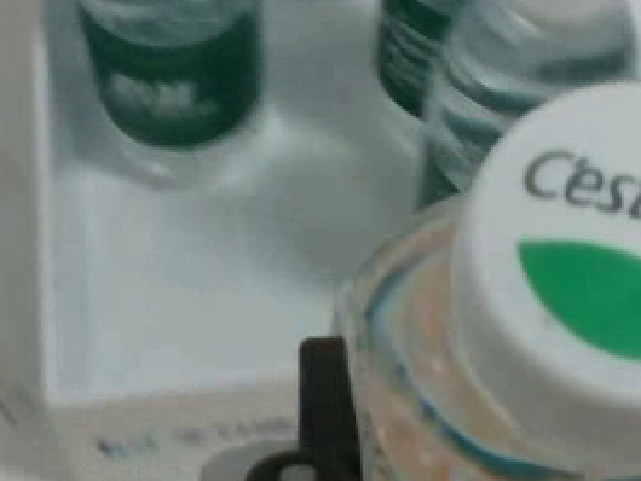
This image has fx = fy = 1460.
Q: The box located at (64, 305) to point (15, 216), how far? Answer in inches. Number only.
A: 3.5
